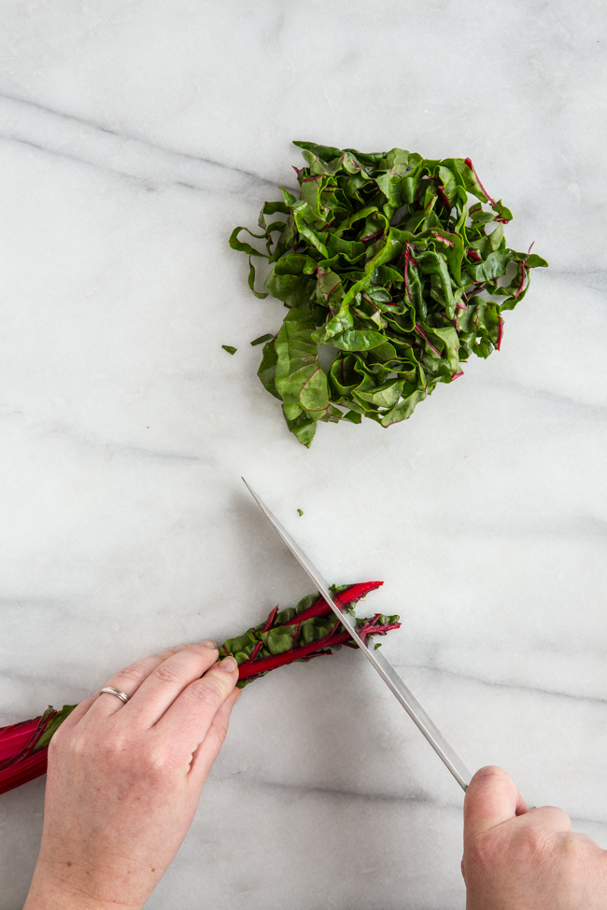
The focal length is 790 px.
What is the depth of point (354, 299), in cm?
42.0
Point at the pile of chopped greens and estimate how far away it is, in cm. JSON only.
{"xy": [381, 282], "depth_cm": 42.7}
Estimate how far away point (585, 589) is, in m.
0.484
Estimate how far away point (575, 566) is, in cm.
48.3
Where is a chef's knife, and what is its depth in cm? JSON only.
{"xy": [374, 656], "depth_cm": 44.1}
